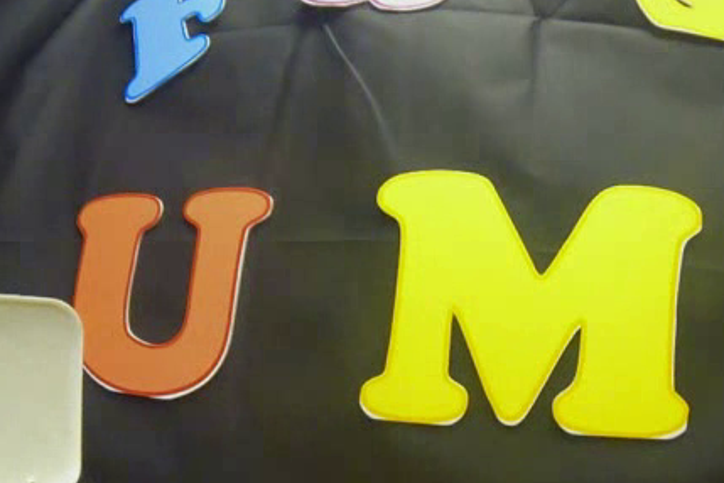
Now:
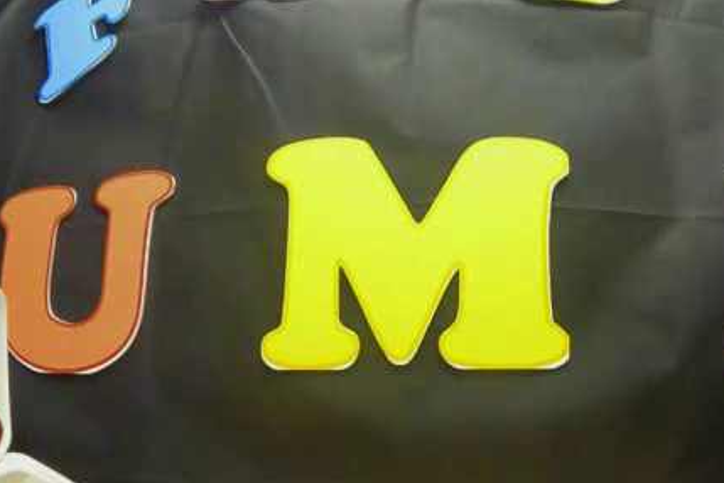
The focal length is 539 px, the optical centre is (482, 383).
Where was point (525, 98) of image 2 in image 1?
[654, 142]
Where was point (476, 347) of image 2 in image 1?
[592, 412]
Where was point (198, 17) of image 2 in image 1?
[300, 23]
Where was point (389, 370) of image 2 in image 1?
[497, 429]
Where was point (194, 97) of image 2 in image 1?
[296, 112]
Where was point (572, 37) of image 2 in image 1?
[701, 77]
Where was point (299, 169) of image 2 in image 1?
[413, 203]
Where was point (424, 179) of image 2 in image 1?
[547, 225]
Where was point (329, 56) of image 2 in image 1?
[445, 78]
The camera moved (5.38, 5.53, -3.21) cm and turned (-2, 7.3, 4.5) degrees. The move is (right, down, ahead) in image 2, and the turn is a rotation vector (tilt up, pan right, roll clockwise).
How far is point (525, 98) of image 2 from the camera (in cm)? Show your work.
Match in image 1: (654, 142)
Lens distortion: too large to triangulate
Depth by eye ≈ 61.7 cm
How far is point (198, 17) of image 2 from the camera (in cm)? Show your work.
Match in image 1: (300, 23)
Lens distortion: too large to triangulate
Depth by eye ≈ 56.9 cm
